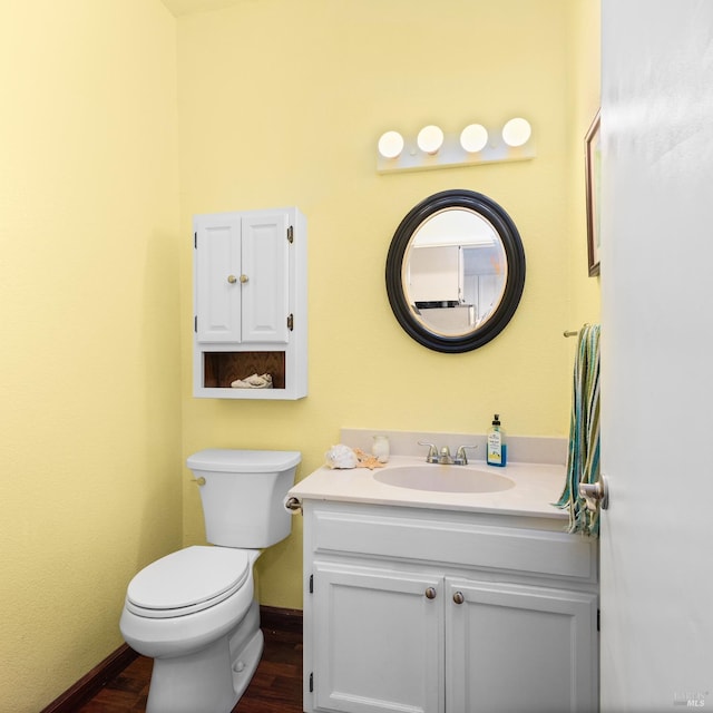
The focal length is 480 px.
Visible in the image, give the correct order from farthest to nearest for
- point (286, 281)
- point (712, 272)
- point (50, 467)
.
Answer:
point (286, 281) → point (50, 467) → point (712, 272)

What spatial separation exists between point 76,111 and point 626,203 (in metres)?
1.83

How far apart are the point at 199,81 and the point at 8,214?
48.0 inches

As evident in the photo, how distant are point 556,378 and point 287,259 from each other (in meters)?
1.18

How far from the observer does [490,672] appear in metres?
1.41

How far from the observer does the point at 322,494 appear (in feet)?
5.08

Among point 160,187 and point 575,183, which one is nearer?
point 575,183

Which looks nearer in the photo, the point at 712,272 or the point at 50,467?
the point at 712,272

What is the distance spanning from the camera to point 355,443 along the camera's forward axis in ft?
6.76

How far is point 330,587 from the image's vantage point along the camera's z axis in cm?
155

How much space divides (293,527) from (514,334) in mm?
1259

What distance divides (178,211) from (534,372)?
1774 mm

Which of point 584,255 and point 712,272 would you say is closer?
point 712,272

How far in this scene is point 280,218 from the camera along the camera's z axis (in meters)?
1.94

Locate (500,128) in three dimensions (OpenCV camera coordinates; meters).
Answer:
(0.58, -0.92, 1.94)

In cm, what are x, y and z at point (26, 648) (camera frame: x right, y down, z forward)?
(-102, 91, 149)

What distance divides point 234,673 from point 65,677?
564mm

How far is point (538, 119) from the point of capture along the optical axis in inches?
75.2

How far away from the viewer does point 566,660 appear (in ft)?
4.44

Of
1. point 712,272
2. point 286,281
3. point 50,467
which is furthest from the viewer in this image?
point 286,281

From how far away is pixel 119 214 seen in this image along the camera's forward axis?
75.7 inches

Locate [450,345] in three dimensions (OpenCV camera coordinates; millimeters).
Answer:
(387, -43, 1969)

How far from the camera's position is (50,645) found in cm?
158
